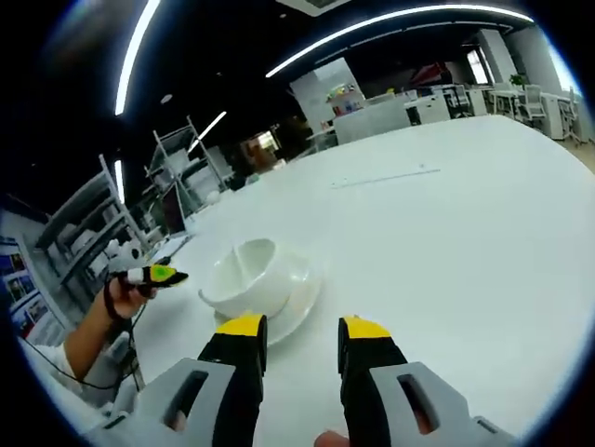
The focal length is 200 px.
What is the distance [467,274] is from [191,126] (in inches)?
121.81

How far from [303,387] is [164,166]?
3.298 metres

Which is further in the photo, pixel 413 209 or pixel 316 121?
pixel 316 121

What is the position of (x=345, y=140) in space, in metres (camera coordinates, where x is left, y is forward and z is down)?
(-0.255, 1.059, -0.497)

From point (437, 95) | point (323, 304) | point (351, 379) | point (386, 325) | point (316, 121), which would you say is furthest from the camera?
point (316, 121)

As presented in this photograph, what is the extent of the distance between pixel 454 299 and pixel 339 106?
13.380 feet

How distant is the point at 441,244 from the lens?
0.183 m

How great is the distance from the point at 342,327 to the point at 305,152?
3683 mm

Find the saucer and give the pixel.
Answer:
(297,305)

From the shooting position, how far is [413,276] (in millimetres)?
173

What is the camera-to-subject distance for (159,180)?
270.2cm

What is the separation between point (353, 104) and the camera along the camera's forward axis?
321.1 centimetres

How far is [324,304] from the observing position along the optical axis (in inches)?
7.85

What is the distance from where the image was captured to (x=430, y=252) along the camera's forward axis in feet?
0.601

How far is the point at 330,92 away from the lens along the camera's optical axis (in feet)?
10.792

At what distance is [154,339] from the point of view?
26.0 centimetres

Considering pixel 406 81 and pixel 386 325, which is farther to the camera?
pixel 406 81

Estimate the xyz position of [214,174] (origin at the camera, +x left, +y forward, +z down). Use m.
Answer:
(1.270, 2.589, -0.731)

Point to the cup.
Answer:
(253,277)
